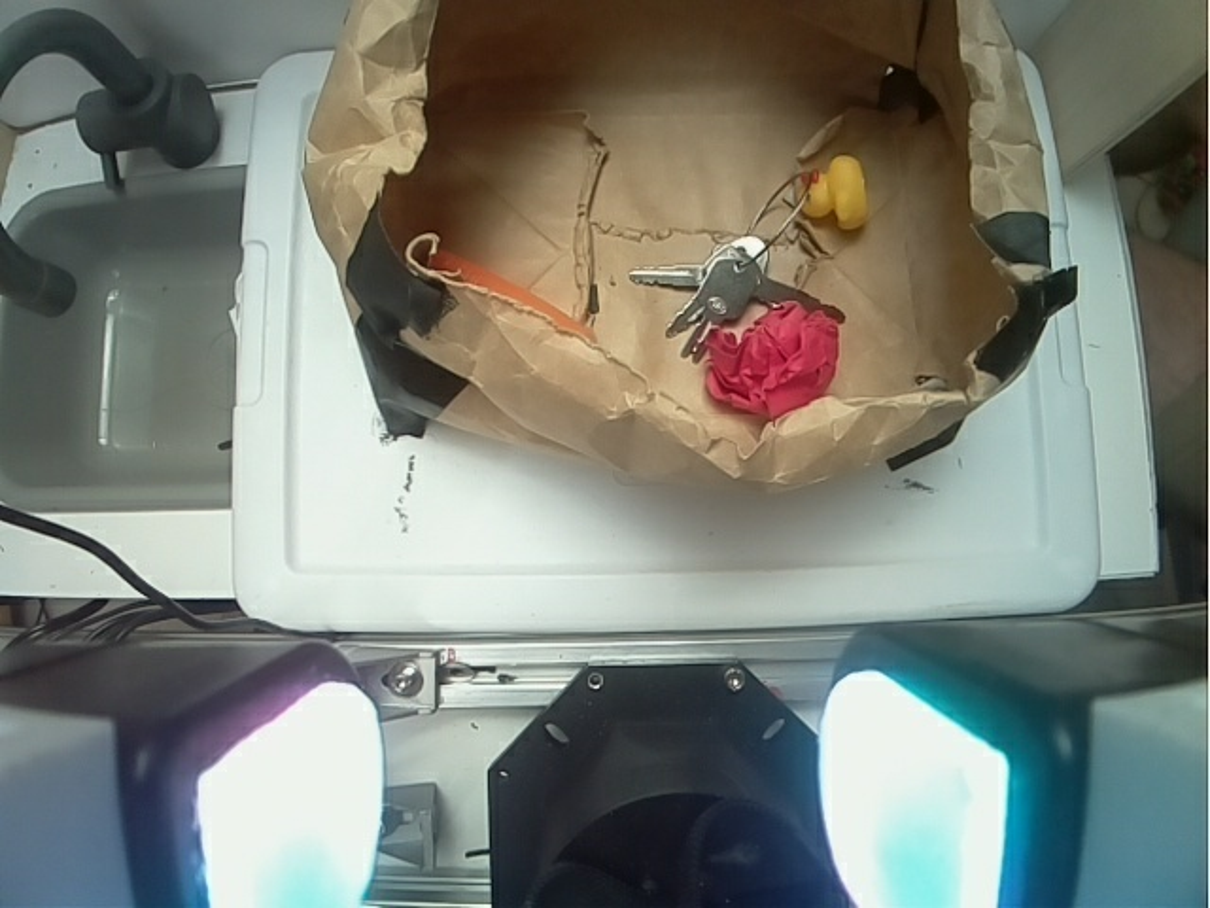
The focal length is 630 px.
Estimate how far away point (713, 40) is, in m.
0.283
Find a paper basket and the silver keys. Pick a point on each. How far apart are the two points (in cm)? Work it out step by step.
Paper basket: at (549, 369), depth ≈ 17.0 cm
Silver keys: at (715, 286), depth ≈ 28.6 cm
Gap across the image ≈ 9.1 cm
Depth gap = 28.6 - 17.0 = 11.6 cm
Total distance = √(gap across the image² + depth gap²) = √(9.1² + 11.6²) = 14.7 cm
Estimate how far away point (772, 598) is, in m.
0.279
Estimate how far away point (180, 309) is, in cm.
36.0
